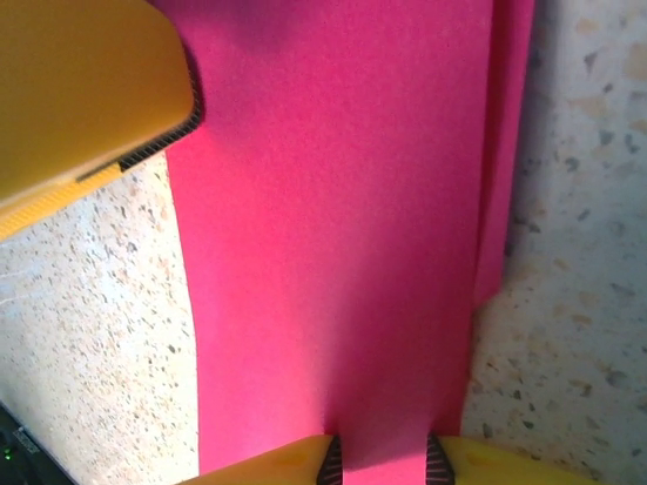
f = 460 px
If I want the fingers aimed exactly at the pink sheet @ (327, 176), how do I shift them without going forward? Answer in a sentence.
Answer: The end effector points straight at the pink sheet @ (327, 176) after shifting 11 millimetres to the left and 53 millimetres up.
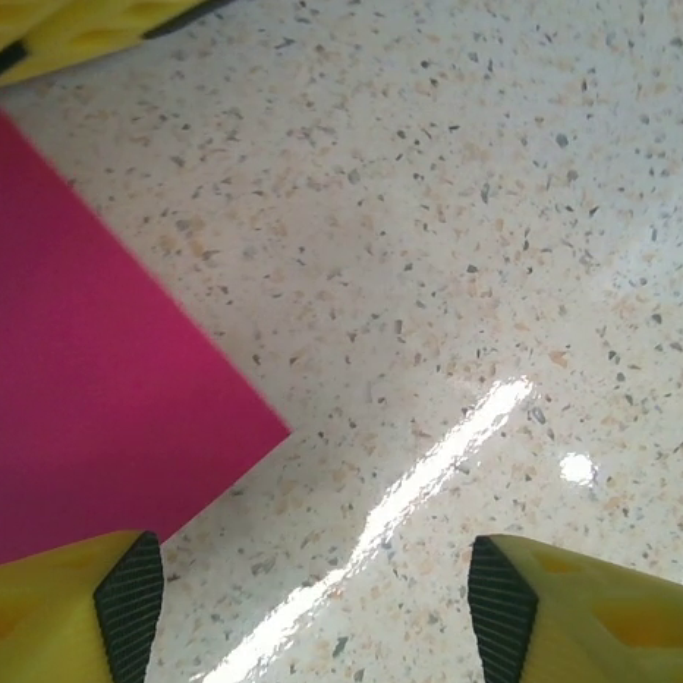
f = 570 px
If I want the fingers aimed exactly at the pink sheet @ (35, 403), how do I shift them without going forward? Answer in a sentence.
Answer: The end effector points straight at the pink sheet after shifting 58 millimetres to the left and 10 millimetres up.
